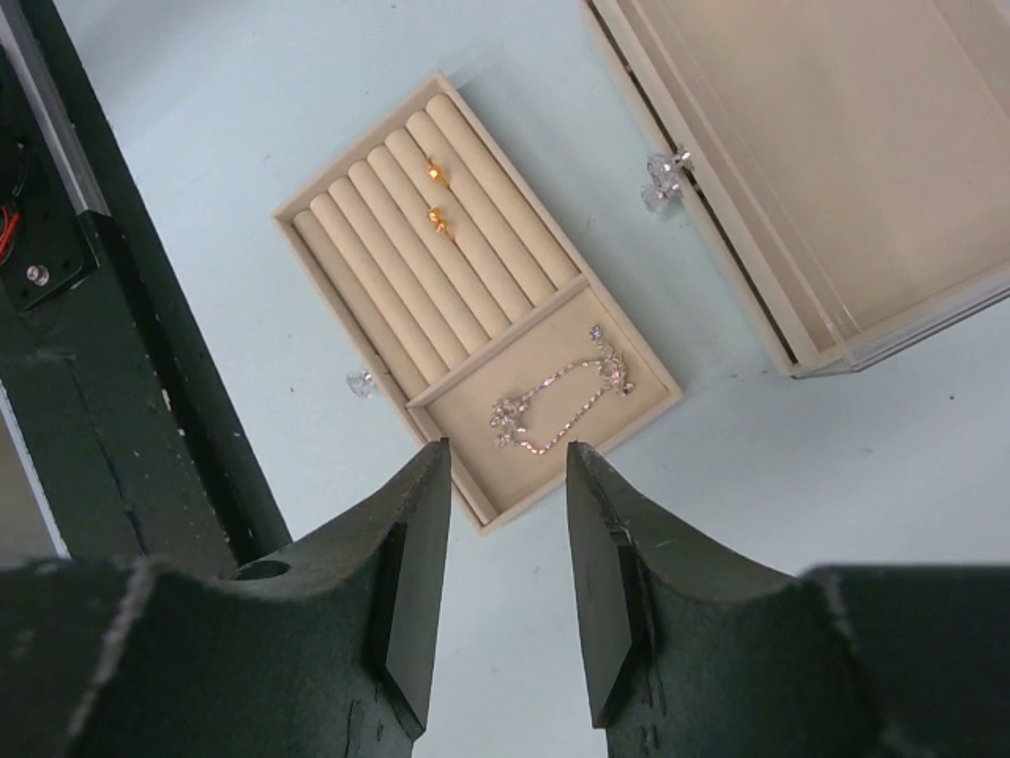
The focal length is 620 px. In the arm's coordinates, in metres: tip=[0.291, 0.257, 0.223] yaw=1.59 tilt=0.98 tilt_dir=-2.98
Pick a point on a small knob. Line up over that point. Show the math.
Small knob: pixel (666, 169)
Spot straight below the gripper: (585, 439)
Offset right in the image: about 0.046 m
Offset up in the image: about 0.128 m
Image right, in the arm's axes = (cos(yaw), sin(yaw)) = (cos(1.59), sin(1.59)) = (-0.019, 1.000)
Image up, in the arm's axes = (-sin(yaw), cos(yaw)) = (-1.000, -0.019)
Move = offset right * image right + offset up * image up = 0.046 * (-0.019, 1.000) + 0.128 * (-1.000, -0.019) = (-0.129, 0.044) m
Goal = tip + move = (0.291, 0.257) + (-0.129, 0.044) = (0.162, 0.301) m
Length of the move = sqrt((-0.129)^2 + 0.044^2) = 0.136 m
Lined up to begin with (within 0.02 m)? 0.136 >= 0.02, so no
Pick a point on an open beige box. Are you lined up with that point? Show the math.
Open beige box: pixel (821, 174)
Spot straight below the gripper: (585, 439)
Offset right in the image: about 0.117 m
Offset up in the image: about 0.125 m
Image right, in the arm's axes = (cos(yaw), sin(yaw)) = (cos(1.59), sin(1.59)) = (-0.019, 1.000)
Image up, in the arm's axes = (-sin(yaw), cos(yaw)) = (-1.000, -0.019)
Move = offset right * image right + offset up * image up = 0.117 * (-0.019, 1.000) + 0.125 * (-1.000, -0.019) = (-0.127, 0.115) m
Goal = tip + move = (0.291, 0.257) + (-0.127, 0.115) = (0.164, 0.372) m
Length of the move = sqrt((-0.127)^2 + 0.115^2) = 0.171 m
Lined up (within 0.02 m)? 0.171 >= 0.02, so no
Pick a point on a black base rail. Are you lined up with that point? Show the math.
Black base rail: pixel (63, 316)
Spot straight below the gripper: (585, 439)
Offset right in the image: about -0.364 m
Offset up in the image: about 0.086 m
Image right, in the arm's axes = (cos(yaw), sin(yaw)) = (cos(1.59), sin(1.59)) = (-0.019, 1.000)
Image up, in the arm's axes = (-sin(yaw), cos(yaw)) = (-1.000, -0.019)
Move = offset right * image right + offset up * image up = -0.364 * (-0.019, 1.000) + 0.086 * (-1.000, -0.019) = (-0.079, -0.366) m
Goal = tip + move = (0.291, 0.257) + (-0.079, -0.366) = (0.212, -0.109) m
Length of the move = sqrt((-0.079)^2 + (-0.366)^2) = 0.374 m
Lined up (within 0.02 m)? 0.374 >= 0.02, so no
